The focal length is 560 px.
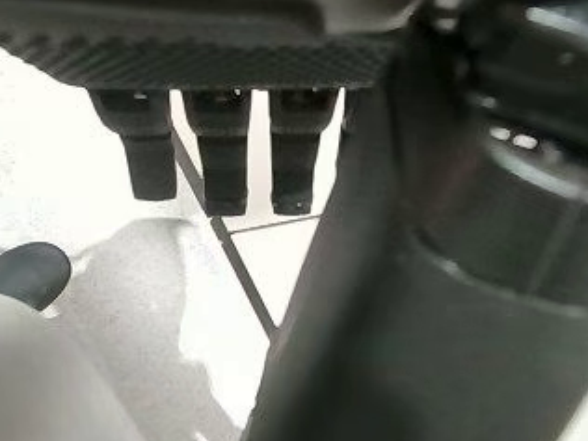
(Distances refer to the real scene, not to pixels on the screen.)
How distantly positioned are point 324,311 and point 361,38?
0.03 metres

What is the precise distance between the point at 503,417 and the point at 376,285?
2.2 centimetres

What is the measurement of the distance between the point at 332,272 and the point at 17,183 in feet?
2.07

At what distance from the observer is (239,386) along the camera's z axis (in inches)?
28.56

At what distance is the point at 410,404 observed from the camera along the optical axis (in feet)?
0.21

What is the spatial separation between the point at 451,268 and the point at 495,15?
2.4 cm

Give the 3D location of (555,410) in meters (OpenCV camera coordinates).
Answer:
(0.030, 0.022, 0.065)

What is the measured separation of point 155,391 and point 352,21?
0.69 meters

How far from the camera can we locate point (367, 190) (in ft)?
0.21

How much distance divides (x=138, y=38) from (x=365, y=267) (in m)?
0.04

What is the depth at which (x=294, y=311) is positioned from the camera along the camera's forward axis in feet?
0.25

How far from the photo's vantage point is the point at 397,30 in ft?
0.20

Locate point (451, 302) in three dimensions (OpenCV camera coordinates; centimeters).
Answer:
(1.6, 0.9, 5.9)

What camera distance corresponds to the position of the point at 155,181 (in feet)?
0.48

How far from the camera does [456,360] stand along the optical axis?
6.2 centimetres

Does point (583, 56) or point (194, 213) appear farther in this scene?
point (194, 213)

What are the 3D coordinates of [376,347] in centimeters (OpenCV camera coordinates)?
(1.0, 1.5, 6.4)

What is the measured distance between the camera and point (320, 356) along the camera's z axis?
0.230 ft

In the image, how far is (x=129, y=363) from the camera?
669mm

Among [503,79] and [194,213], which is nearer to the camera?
[503,79]
